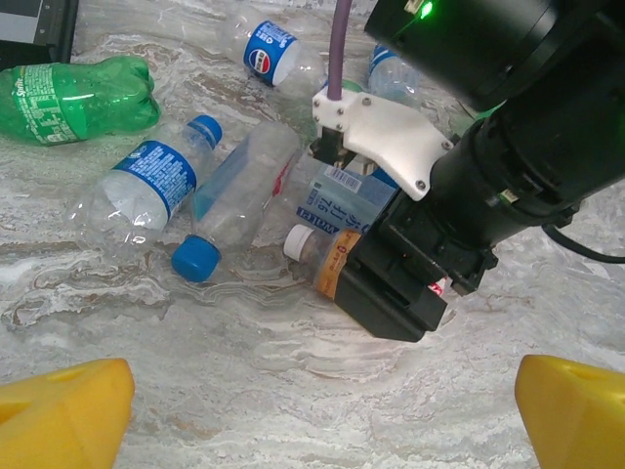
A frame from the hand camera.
After a horizontal flip of the picture, would the white cap at column 300, row 234 sit further to the right or left than the green bottle at column 57, row 103?
a) right b) left
b
Which has less clearance from the photo's bottom edge, the white cap at column 300, row 234 or the green bottle at column 57, row 103?
a) the green bottle b) the white cap
b
If x increases rightward in the image, is the image x of the green bottle at column 57, row 103 minus the image x of the white cap at column 300, row 234 positive or negative?
a) positive b) negative
b
